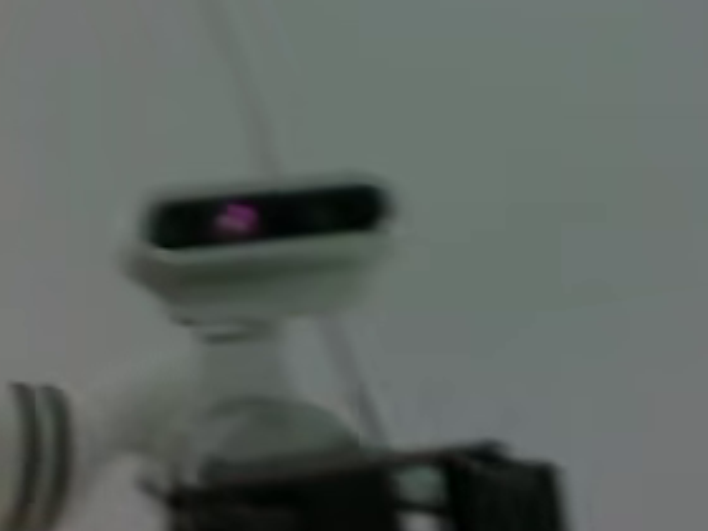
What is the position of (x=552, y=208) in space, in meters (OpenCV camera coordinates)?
(0.108, -0.031, 0.830)

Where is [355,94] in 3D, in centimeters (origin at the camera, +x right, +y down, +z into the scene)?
(0.1, -9.1, 81.5)

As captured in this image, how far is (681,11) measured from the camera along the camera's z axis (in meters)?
0.840

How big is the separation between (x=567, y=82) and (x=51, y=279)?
0.295 meters

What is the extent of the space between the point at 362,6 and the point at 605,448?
274mm

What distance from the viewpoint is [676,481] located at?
2.765ft

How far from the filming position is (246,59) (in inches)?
31.79

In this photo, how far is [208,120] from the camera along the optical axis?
805 millimetres

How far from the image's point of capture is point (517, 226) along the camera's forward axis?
828 mm

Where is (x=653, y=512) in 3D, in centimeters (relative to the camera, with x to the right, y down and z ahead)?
(16.3, 13.4, 84.2)

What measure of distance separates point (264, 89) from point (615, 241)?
0.209 meters

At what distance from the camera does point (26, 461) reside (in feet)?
1.836

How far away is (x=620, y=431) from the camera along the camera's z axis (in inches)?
33.01

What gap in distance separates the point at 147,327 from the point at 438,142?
183mm

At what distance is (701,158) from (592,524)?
0.686 ft

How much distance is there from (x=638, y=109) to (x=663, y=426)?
174 millimetres

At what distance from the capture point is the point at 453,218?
824mm

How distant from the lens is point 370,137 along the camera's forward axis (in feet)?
2.679
